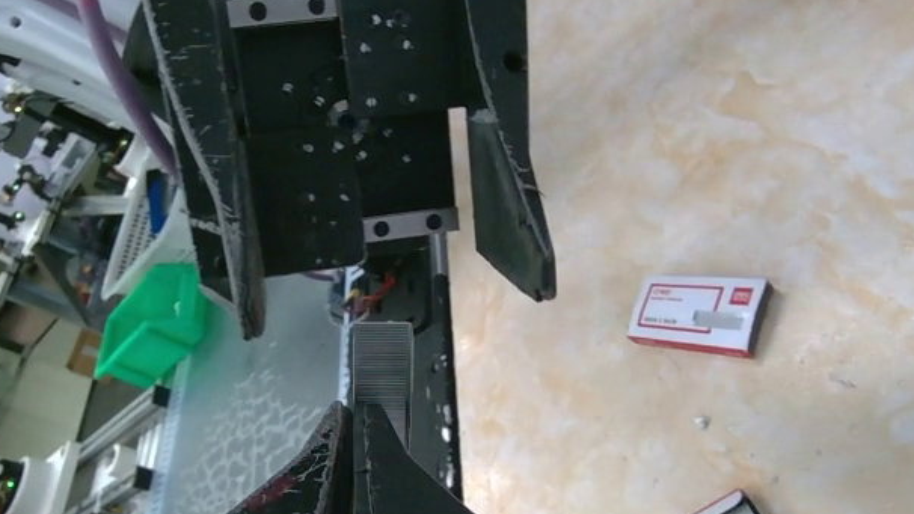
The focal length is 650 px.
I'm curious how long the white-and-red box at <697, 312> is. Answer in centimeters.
around 6.7 centimeters
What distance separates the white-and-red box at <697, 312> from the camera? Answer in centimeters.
Roughly 34.5 centimeters.
